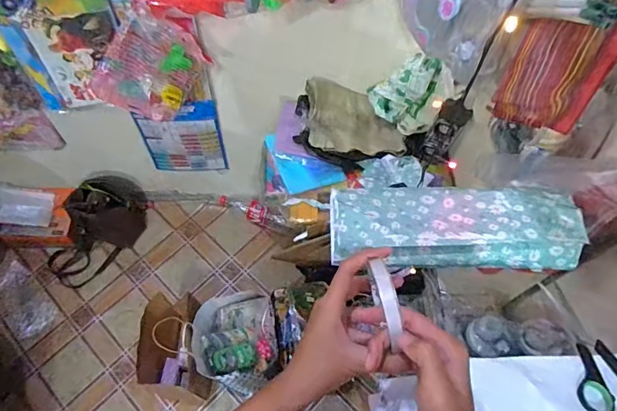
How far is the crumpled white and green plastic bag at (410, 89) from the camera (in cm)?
100.8
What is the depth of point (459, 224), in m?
0.482
